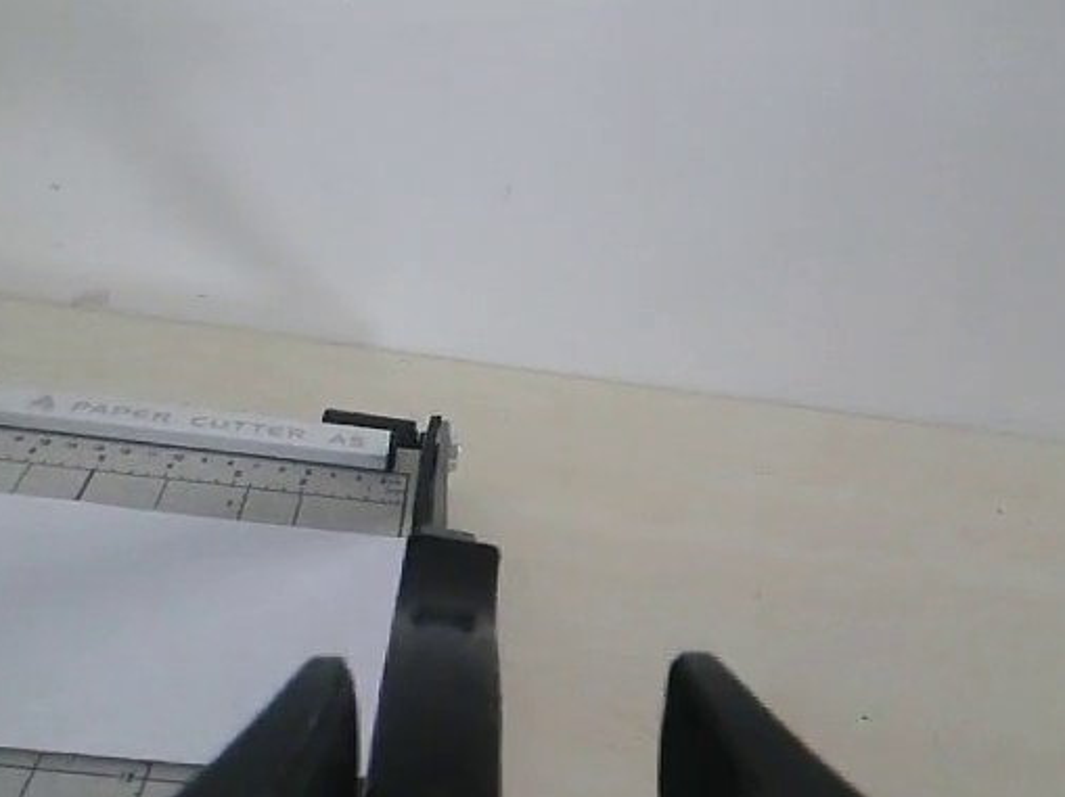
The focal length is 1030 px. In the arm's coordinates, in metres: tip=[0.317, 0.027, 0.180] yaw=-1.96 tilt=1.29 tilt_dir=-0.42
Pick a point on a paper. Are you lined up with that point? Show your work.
Paper: at (53, 626)
Going straight down, the gripper lands: below the image
Offset right in the image ≈ -0.124 m
Offset up in the image ≈ 0.152 m
Image right, in the arm's axes = (cos(yaw), sin(yaw)) = (cos(-1.96), sin(-1.96)) = (-0.379, -0.925)
Image up, in the arm's axes = (-sin(yaw), cos(yaw)) = (0.925, -0.379)
Move = offset right × image right + offset up × image up = -0.124 × (-0.379, -0.925) + 0.152 × (0.925, -0.379) = (0.188, 0.057) m
Target = tip + move = (0.317, 0.027) + (0.188, 0.057) = (0.505, 0.084) m
Length of the move = √(0.188² + 0.057²) = 0.196 m
Lined up (within 0.02 m)? 0.196 ≥ 0.02, so no
